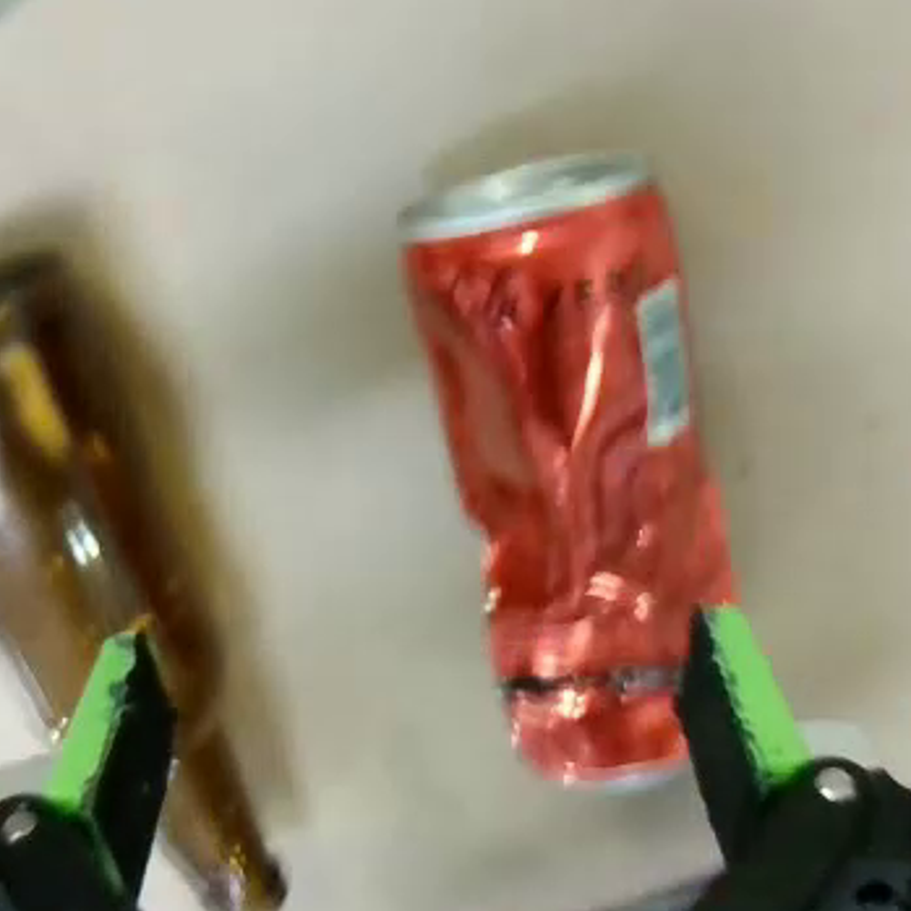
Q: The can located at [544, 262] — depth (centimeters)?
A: Approximately 16.4 cm
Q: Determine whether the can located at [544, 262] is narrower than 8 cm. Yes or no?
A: Yes
